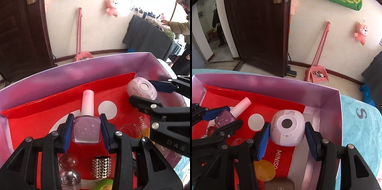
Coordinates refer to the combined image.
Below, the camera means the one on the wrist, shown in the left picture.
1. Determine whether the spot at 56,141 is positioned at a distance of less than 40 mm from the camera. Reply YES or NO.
NO
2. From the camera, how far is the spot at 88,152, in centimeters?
~11.3 cm
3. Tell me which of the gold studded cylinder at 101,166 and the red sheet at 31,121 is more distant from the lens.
the red sheet
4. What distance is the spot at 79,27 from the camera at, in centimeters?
~75.4 cm
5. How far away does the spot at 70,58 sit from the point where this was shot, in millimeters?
~1138 mm
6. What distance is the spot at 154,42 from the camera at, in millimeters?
~763 mm
